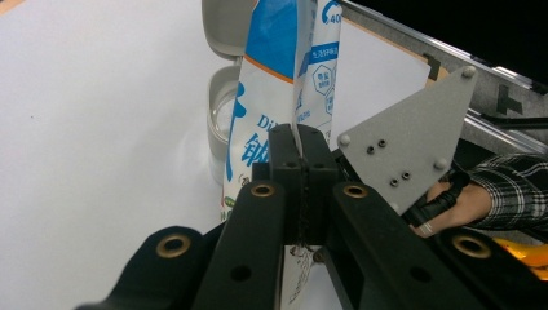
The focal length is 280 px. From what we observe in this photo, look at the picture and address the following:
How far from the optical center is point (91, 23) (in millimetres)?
358

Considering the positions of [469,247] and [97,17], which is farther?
[97,17]

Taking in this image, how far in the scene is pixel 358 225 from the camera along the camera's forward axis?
65mm

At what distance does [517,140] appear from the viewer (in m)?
1.27

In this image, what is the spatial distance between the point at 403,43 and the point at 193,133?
1.46 meters

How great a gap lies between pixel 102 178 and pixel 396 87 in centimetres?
38.4

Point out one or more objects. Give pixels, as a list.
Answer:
- clear jar (220, 122)

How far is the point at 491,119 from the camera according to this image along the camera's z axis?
4.286ft

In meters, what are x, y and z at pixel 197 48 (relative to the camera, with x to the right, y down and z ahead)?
(-0.100, -0.140, 0.367)

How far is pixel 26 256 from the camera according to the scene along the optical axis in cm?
23.8

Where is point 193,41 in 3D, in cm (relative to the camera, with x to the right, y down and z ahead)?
(-10.6, -15.0, 37.1)

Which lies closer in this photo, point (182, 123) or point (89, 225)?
point (89, 225)

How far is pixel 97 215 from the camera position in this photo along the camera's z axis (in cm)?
26.2

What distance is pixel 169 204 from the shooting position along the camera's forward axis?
27.7 cm

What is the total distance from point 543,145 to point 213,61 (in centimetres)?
160.2

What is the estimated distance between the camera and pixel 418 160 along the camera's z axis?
0.15 m

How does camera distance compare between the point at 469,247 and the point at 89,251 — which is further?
the point at 89,251

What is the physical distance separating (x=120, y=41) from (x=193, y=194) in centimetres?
22.6
